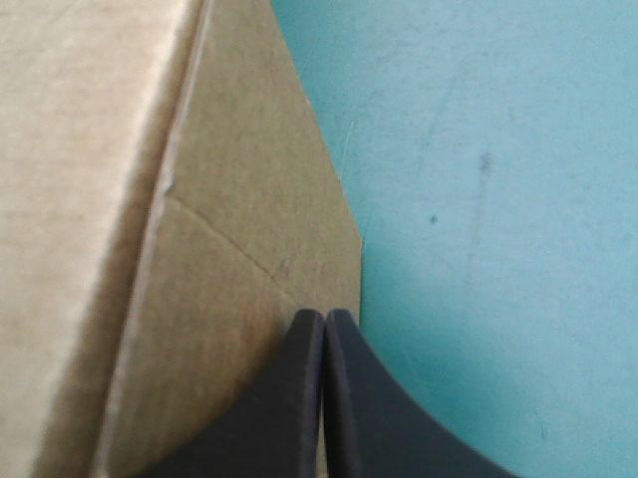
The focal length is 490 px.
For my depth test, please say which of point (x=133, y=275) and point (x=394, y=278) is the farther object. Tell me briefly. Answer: Point (x=394, y=278) is further away.
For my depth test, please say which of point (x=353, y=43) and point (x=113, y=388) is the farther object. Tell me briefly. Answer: Point (x=353, y=43) is further away.
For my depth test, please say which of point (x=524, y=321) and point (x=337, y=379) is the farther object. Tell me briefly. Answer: Point (x=524, y=321) is further away.
